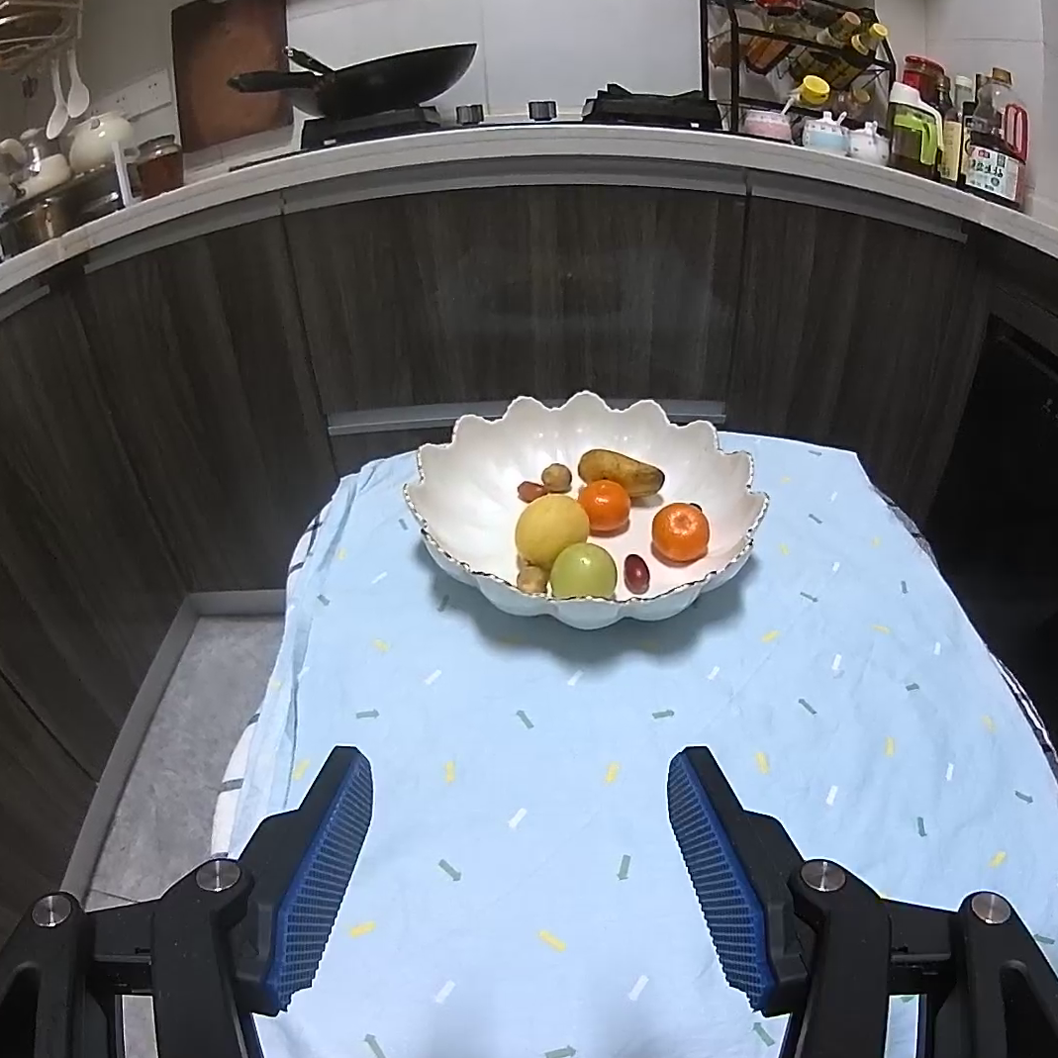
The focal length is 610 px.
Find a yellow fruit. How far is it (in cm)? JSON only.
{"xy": [551, 522], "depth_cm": 44.6}
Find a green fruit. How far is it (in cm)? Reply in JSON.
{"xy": [584, 570], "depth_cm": 42.2}
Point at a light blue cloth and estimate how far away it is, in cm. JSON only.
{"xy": [518, 995], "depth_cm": 25.7}
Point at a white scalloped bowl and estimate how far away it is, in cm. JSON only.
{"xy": [463, 499], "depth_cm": 52.1}
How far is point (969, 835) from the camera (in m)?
0.285
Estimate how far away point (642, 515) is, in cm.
52.7
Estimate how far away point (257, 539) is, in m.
1.002
